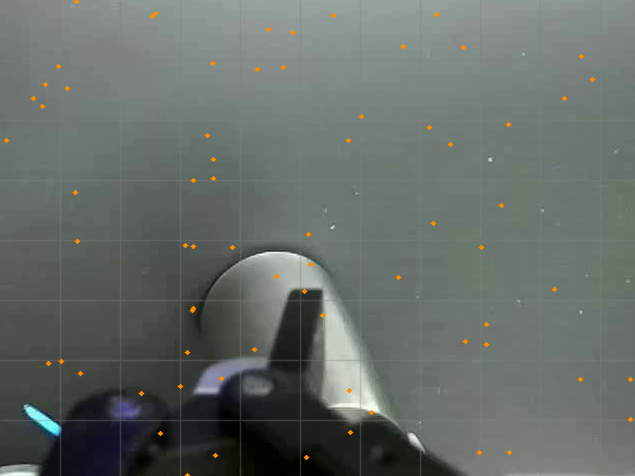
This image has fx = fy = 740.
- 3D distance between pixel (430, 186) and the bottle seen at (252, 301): 14.6 cm
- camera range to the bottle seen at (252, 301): 49.6 cm
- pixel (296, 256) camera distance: 50.2 cm
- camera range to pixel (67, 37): 44.1 cm
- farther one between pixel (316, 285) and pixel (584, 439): Pixel (584, 439)
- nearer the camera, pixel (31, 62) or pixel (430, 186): Pixel (31, 62)
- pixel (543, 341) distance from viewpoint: 56.6 cm
